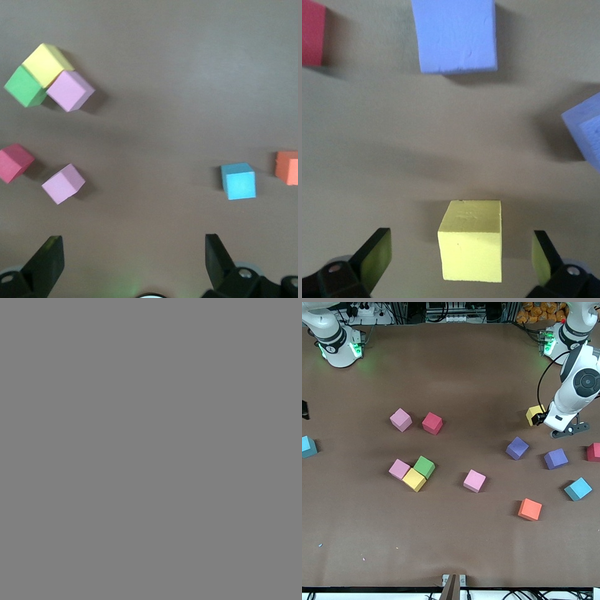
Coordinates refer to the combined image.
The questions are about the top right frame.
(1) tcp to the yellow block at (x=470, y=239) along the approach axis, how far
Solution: 2.3 inches
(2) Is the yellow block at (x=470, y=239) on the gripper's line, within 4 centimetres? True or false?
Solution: true
